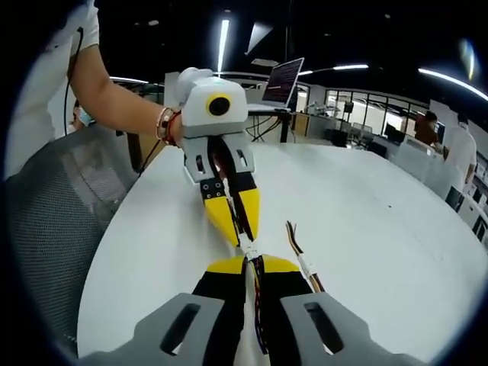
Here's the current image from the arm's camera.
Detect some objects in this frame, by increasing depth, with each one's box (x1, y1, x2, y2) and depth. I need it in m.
laptop: [248, 58, 304, 112], 0.614 m
office chair: [367, 141, 387, 159], 3.183 m
office chair: [331, 130, 348, 147], 4.276 m
office chair: [349, 123, 362, 142], 4.337 m
office chair: [340, 122, 352, 135], 4.444 m

